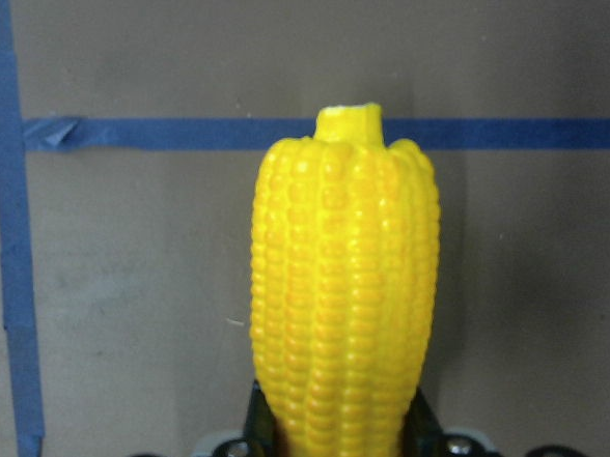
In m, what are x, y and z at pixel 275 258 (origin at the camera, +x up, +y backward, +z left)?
(-0.007, -0.120, 0.007)

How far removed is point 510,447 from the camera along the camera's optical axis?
17.2cm

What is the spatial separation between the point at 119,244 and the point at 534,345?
0.14 m

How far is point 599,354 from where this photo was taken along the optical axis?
0.17 meters

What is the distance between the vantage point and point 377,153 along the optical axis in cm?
11.7

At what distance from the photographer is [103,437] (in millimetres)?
164

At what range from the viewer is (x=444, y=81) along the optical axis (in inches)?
6.06

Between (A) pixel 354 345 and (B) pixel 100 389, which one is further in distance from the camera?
(B) pixel 100 389

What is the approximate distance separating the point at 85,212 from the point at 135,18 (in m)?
0.06

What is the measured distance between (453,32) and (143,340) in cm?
14.1

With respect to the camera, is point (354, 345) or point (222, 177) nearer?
point (354, 345)

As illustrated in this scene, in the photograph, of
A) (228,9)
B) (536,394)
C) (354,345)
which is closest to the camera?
(354,345)

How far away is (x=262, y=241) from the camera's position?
0.402 feet

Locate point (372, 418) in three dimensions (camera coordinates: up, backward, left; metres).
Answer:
(-0.048, -0.120, -0.017)

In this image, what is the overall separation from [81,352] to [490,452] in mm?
128

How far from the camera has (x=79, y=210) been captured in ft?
0.50

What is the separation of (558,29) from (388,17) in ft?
0.18

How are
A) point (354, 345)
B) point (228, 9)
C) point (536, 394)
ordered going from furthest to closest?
1. point (536, 394)
2. point (228, 9)
3. point (354, 345)

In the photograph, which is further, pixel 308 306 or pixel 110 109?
pixel 110 109

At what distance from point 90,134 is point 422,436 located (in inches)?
5.13

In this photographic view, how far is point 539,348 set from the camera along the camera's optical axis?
16.8cm

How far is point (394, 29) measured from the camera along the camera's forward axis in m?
0.15

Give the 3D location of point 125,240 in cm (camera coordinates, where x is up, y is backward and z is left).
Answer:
(-0.4, -15.5, 5.8)
